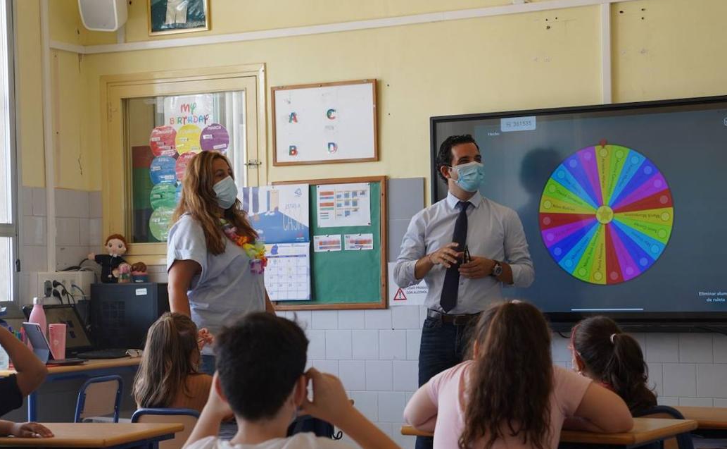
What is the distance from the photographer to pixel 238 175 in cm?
584

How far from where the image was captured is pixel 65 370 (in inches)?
188

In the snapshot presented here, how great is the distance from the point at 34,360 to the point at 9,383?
18 centimetres

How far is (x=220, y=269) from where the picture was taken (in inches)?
151

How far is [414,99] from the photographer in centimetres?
545

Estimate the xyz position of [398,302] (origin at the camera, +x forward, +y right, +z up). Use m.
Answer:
(5.44, 0.20, -0.43)

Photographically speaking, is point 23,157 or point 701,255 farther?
point 23,157

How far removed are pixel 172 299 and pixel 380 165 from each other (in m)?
2.04

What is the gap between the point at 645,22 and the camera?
500cm

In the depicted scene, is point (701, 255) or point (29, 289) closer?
point (701, 255)

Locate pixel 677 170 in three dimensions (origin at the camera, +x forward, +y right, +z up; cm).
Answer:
(485, 157, 27)

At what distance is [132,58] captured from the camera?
6.14m

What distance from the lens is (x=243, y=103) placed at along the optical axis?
19.2ft

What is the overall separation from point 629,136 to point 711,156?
16.2 inches

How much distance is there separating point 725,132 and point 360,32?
82.1 inches

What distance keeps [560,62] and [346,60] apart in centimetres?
123

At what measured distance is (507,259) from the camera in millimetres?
4287

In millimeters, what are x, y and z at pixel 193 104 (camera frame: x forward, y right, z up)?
(5979, -1040, 734)

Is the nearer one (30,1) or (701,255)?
(701,255)

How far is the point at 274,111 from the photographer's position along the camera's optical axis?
226 inches

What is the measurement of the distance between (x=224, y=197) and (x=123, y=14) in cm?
258
